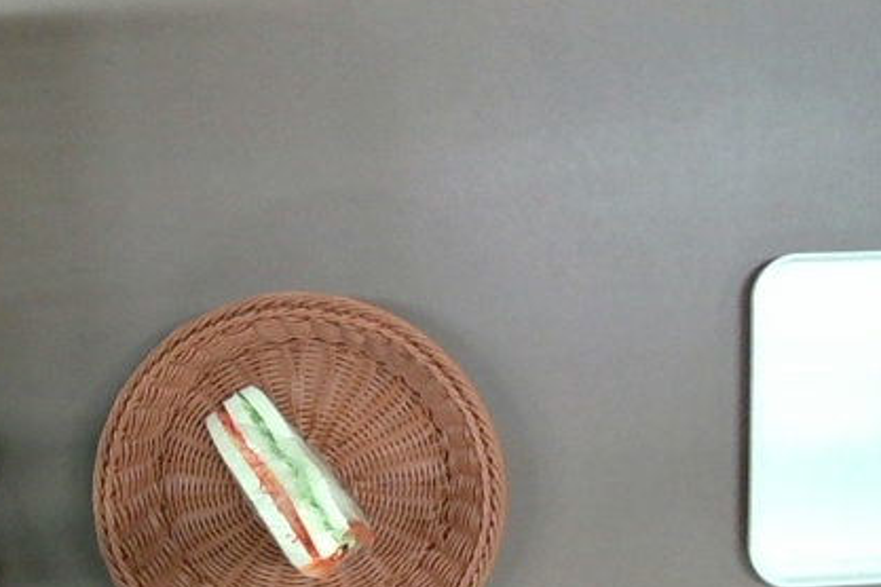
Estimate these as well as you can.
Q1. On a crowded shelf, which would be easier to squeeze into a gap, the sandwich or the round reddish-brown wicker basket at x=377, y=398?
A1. The sandwich.

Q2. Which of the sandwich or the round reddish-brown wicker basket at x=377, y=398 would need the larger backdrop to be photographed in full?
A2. The round reddish-brown wicker basket.

